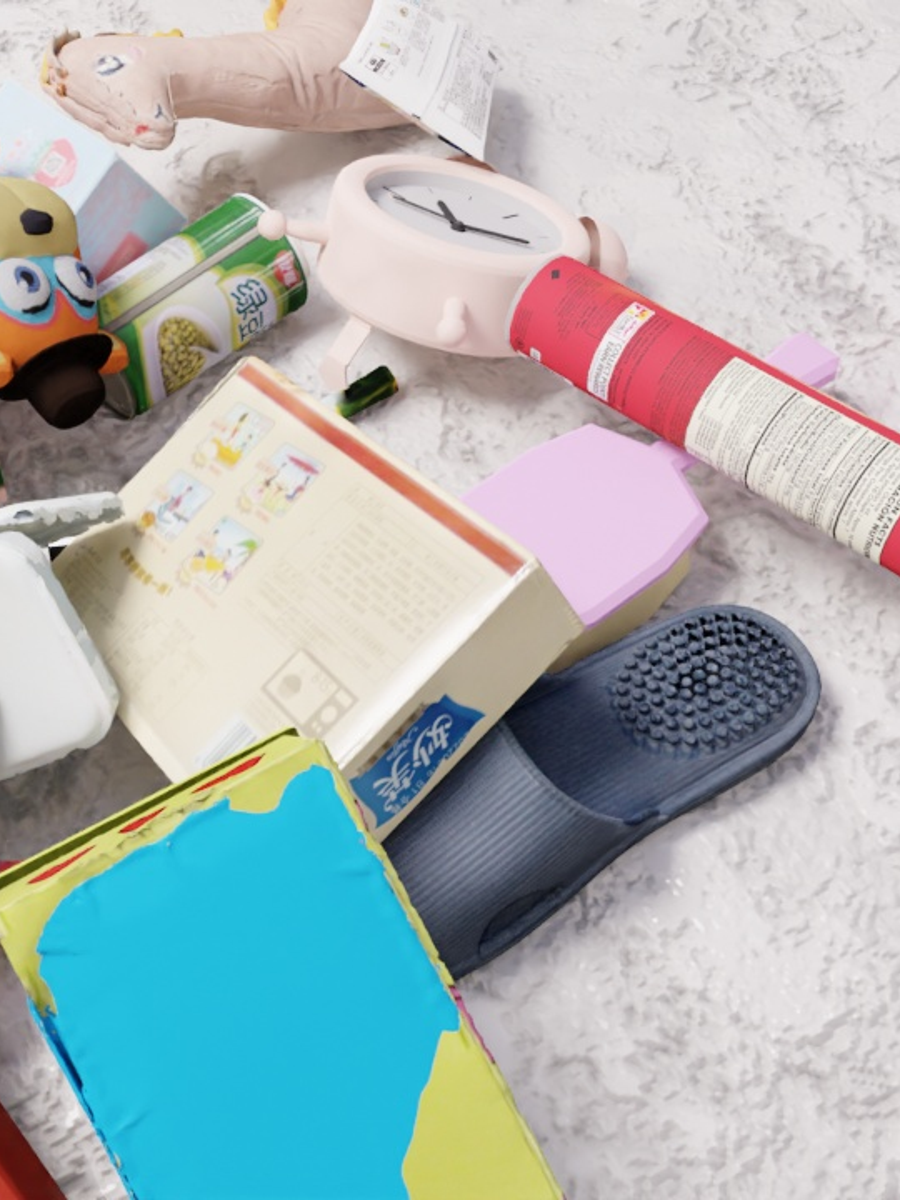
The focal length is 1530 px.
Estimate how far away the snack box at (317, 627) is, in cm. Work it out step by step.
Edges: (138, 472), (452, 766)
True span ≈ 17.7 cm
Span in pixels = √((452 - 138)² + (766 - 472)²) = 430 px
Distance from the camera = focal length · true span / span in pixels = 1530 · 17.7 / 430 = 63.0 cm
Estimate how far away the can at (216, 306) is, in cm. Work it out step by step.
Edges: (104, 404), (305, 271)
True span ≈ 12.4 cm
Span in pixels = √((305 - 104)² + (404 - 271)²) = 241 px
Distance from the camera = focal length · true span / span in pixels = 1530 · 12.4 / 241 = 78.7 cm
